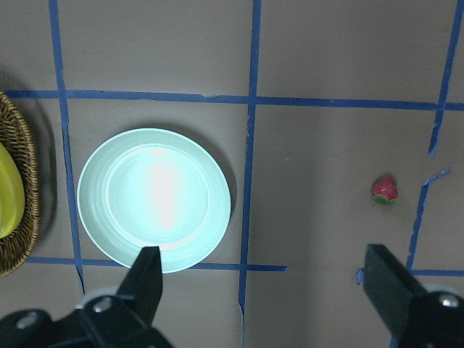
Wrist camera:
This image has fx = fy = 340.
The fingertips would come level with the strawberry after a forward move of 27.1 centimeters.
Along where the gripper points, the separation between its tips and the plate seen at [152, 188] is 28.7 centimeters.
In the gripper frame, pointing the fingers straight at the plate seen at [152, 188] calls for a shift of 13.1 centimeters to the left and 4.3 centimeters down.
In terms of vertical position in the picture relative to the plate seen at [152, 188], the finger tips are further down.
